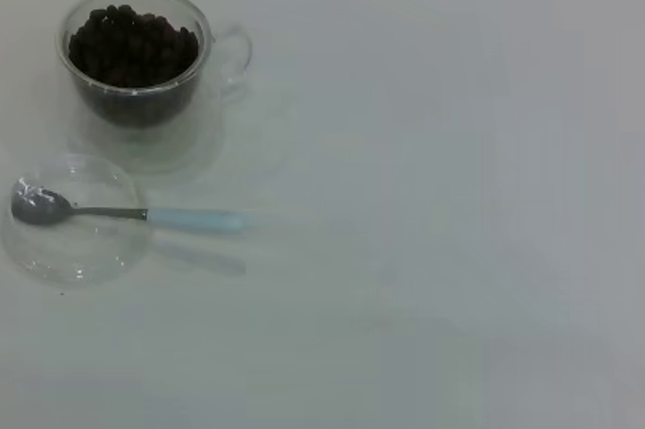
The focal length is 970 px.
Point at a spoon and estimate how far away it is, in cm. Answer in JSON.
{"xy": [34, 206], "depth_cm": 57.1}
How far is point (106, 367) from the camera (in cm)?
51.9
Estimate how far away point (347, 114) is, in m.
0.624
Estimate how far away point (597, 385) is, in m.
0.528
